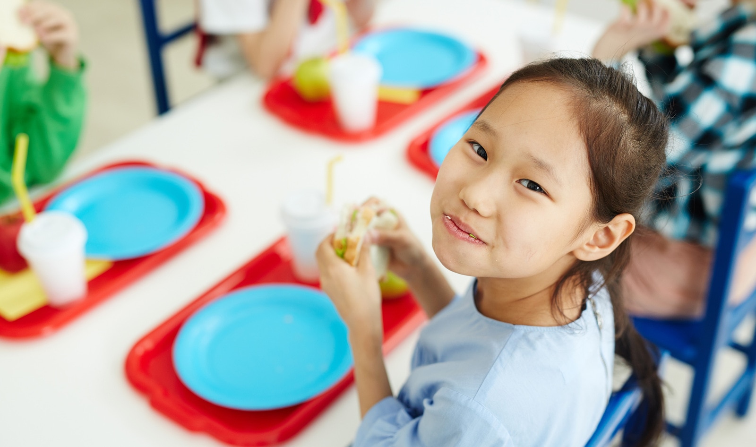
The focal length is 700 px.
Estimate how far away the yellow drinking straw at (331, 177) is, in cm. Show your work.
Edges: (338, 155), (327, 205)
Actual size ≈ 7.1 cm
Apparent size = sqrt((338 - 327)^2 + (205 - 155)^2) = 51 px
Distance from the camera = focal length * actual size / apparent size = 700 * 7.1 / 51 = 97.5 cm
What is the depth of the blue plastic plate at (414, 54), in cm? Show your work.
Edges: (352, 49), (476, 56)
Actual size ≈ 28.5 cm
Apparent size = sqrt((476 - 352)^2 + (56 - 49)^2) = 124 px
Distance from the camera = focal length * actual size / apparent size = 700 * 28.5 / 124 = 160.9 cm
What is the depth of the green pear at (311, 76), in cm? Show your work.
Edges: (311, 57), (311, 101)
Actual size ≈ 8.8 cm
Apparent size = 101 - 57 = 44 px
Distance from the camera = focal length * actual size / apparent size = 700 * 8.8 / 44 = 140.0 cm
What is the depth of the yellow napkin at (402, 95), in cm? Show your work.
Edges: (377, 92), (420, 96)
Actual size ≈ 8.9 cm
Apparent size = sqrt((420 - 377)^2 + (96 - 92)^2) = 43 px
Distance from the camera = focal length * actual size / apparent size = 700 * 8.9 / 43 = 144.9 cm
